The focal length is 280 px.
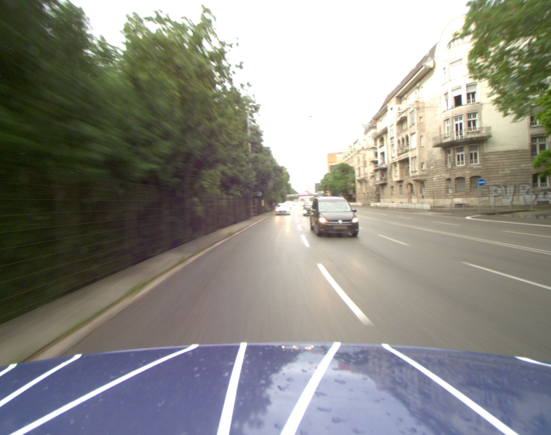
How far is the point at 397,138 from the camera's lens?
48035 millimetres

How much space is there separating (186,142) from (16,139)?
569 centimetres

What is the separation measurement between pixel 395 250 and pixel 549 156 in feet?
101

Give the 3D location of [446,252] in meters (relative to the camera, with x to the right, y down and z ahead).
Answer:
(5.19, 1.05, 9.35)

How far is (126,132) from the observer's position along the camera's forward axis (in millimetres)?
4946

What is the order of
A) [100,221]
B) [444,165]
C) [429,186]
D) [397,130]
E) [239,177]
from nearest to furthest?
1. [100,221]
2. [239,177]
3. [444,165]
4. [429,186]
5. [397,130]

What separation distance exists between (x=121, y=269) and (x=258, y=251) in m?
4.32

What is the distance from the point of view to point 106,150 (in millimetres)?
4582

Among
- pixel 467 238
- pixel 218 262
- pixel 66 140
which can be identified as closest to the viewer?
pixel 66 140

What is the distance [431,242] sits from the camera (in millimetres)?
11539

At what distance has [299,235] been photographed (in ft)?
46.3

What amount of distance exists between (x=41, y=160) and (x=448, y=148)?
40.4 meters

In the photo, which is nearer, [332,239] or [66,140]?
[66,140]

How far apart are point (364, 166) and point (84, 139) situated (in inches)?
2853

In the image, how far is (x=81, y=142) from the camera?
10.9 ft

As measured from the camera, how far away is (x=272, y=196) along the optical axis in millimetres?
43703

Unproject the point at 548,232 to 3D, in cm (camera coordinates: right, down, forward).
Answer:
(1213, 65, 1413)

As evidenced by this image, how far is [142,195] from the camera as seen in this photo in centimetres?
650

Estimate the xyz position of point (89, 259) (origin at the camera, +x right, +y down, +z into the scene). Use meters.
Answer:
(-4.47, 1.01, 6.12)

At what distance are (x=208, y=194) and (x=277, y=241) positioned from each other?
17.1ft

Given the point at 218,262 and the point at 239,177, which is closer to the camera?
the point at 218,262

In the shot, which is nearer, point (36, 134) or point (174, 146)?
point (36, 134)

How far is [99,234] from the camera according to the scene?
6.06 m
